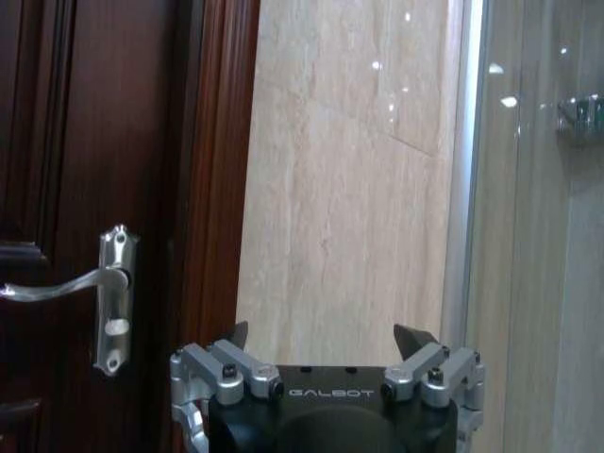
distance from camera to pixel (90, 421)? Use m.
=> I'd estimate 0.368 m.
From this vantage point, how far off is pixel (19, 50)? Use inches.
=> It's 13.0 in away.
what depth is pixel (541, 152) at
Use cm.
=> Maybe 93.5 cm.
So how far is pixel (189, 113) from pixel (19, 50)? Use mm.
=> My estimate is 178 mm.
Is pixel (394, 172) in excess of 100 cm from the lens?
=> no
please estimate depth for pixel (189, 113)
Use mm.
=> That's 362 mm.
